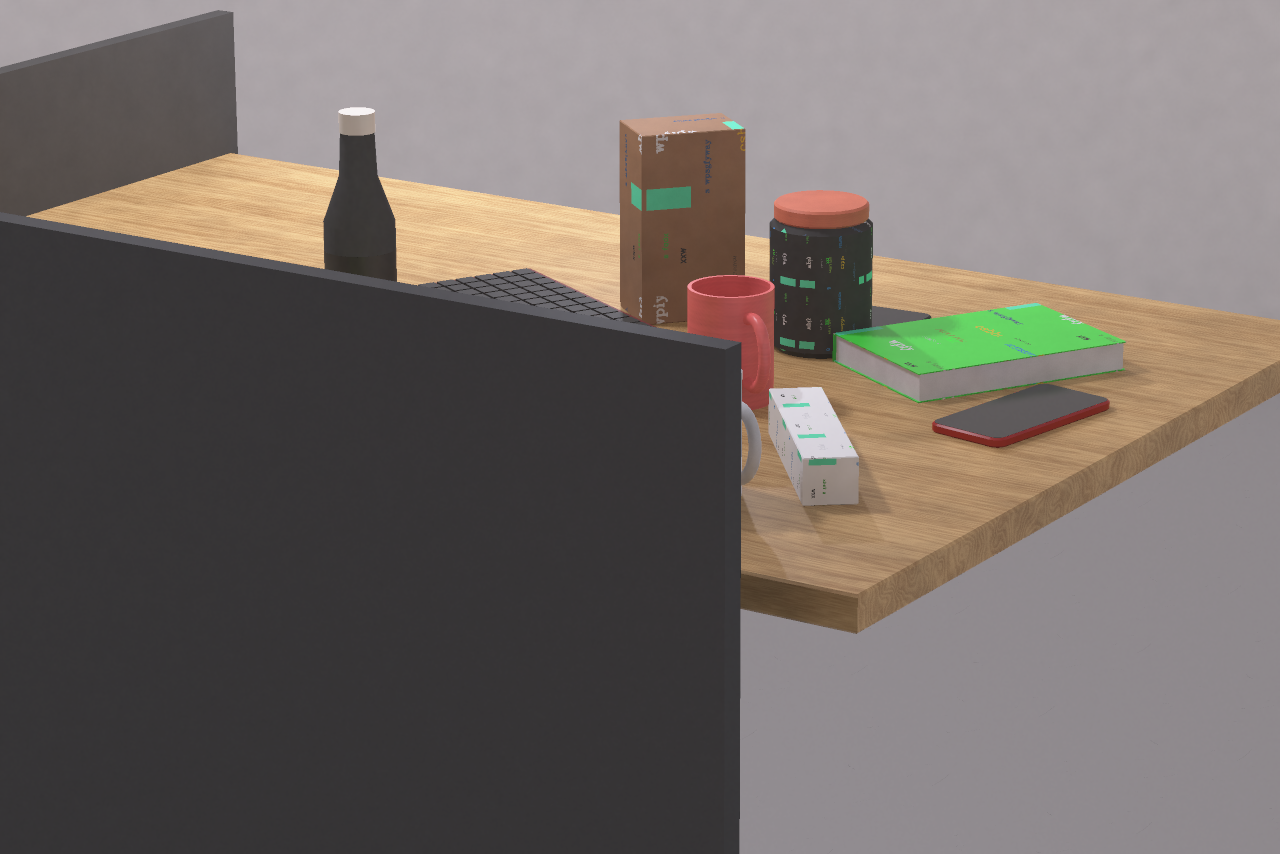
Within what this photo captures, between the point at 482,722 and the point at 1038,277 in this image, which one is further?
the point at 1038,277

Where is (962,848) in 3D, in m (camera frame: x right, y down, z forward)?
(0.370, 0.484, 4.659)

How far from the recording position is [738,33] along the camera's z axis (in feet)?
21.37

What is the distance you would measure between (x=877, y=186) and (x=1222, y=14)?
2.032 feet

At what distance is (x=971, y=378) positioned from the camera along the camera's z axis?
11.015 ft

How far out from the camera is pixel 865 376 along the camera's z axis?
340.9 centimetres

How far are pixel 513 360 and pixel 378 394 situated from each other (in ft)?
0.41

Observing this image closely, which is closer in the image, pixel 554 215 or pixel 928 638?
pixel 554 215

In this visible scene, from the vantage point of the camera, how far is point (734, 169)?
3.55 m

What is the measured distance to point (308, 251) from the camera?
381.4cm

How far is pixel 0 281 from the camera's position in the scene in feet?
9.87

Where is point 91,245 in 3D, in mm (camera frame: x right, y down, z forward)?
(-398, -132, 2948)

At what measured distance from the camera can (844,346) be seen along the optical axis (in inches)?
135.35

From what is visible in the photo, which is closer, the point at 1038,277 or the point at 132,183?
the point at 132,183

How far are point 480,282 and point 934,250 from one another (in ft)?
10.05

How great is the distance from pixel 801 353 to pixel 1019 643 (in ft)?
6.27

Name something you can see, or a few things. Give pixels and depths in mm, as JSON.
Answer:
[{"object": "book", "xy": [978, 352], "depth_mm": 3390}, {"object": "jar", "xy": [820, 269], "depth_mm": 3434}]

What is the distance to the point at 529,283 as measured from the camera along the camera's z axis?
143.16 inches
